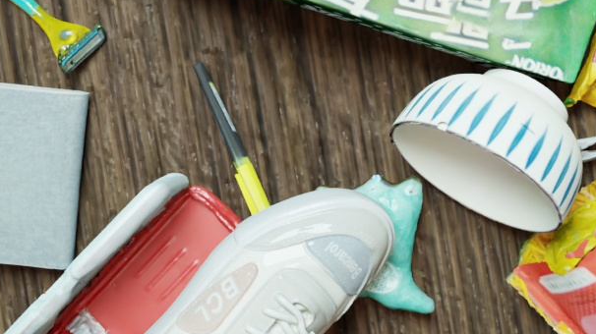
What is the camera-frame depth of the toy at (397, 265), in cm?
61.4
